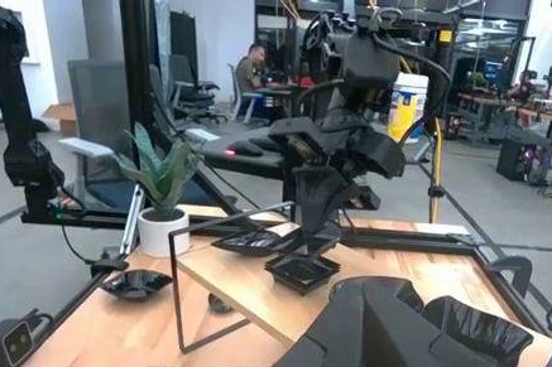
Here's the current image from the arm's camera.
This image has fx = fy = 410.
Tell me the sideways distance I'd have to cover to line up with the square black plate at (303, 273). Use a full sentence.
The lateral move that lines the hand up with the square black plate at (303, 273) is 0.033 metres left.
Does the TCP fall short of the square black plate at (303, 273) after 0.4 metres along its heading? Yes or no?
No.
